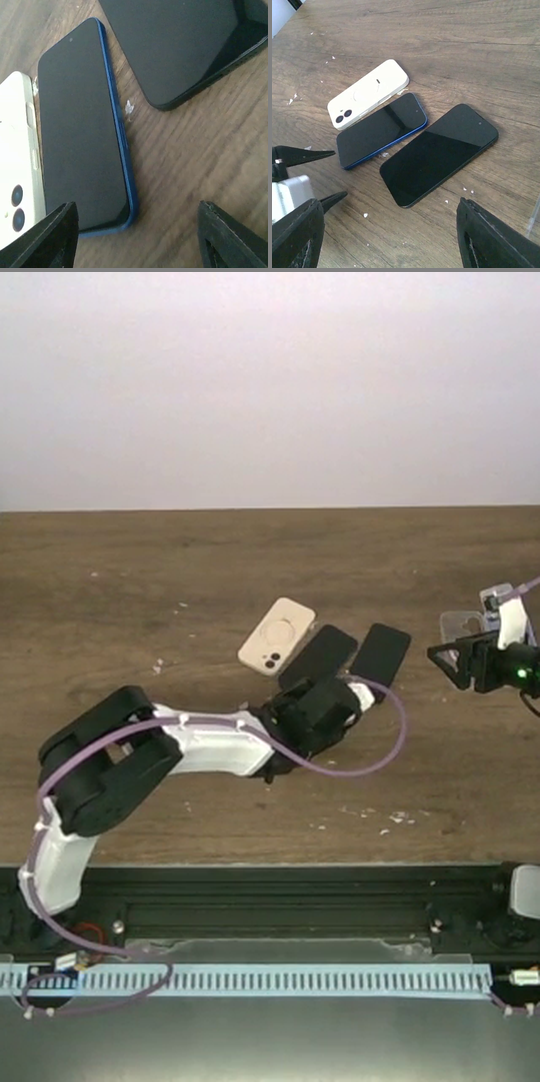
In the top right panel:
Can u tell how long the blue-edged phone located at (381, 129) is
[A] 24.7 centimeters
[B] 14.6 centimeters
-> B
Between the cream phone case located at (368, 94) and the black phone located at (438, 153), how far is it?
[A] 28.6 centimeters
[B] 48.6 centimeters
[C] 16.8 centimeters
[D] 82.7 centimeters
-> C
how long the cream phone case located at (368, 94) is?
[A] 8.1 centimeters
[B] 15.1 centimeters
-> B
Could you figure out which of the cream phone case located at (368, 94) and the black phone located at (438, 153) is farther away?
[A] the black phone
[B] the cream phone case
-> B
